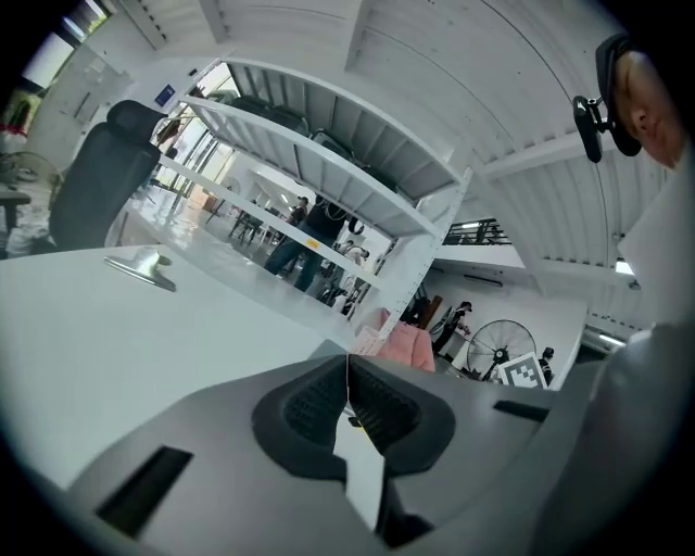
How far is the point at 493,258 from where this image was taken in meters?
3.203

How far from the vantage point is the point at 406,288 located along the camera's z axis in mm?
990

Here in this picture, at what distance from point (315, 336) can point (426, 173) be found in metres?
1.306

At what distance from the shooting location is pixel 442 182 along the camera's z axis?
41.39 inches

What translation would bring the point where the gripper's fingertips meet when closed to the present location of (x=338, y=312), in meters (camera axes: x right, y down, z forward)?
(-0.136, 0.305, 1.458)

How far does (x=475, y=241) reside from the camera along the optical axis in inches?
170.26

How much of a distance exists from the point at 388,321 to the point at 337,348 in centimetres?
51.8

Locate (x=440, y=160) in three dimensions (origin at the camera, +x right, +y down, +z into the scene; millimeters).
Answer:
(578, -752, 866)

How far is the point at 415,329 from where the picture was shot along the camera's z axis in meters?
1.587

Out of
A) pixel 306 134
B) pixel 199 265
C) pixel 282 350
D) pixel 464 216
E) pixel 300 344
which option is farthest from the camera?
pixel 464 216

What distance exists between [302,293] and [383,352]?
0.850 meters

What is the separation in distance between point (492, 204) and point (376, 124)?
2018 mm

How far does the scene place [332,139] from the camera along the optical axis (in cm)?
83.2

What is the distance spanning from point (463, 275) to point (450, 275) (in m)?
0.623

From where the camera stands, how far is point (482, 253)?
3.576 metres

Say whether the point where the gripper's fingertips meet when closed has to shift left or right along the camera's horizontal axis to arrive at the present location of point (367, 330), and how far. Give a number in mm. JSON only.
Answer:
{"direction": "right", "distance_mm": 43}

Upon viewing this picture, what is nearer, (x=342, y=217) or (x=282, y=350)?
(x=282, y=350)

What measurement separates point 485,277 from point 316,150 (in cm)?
534.8

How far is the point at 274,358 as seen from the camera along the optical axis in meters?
0.311

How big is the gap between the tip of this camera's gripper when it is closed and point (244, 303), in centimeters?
46.1

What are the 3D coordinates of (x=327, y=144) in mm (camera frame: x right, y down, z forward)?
(-145, -785, 832)

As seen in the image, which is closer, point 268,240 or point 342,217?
point 342,217

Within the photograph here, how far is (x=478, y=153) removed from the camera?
4.803 ft

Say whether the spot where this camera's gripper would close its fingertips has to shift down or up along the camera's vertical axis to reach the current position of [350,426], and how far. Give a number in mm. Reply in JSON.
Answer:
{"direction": "down", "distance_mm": 223}

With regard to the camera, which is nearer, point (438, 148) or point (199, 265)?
point (199, 265)

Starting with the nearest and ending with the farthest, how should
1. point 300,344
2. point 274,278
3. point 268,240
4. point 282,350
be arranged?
1. point 282,350
2. point 300,344
3. point 274,278
4. point 268,240

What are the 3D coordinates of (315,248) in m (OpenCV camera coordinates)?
(-0.175, -0.132, 0.780)
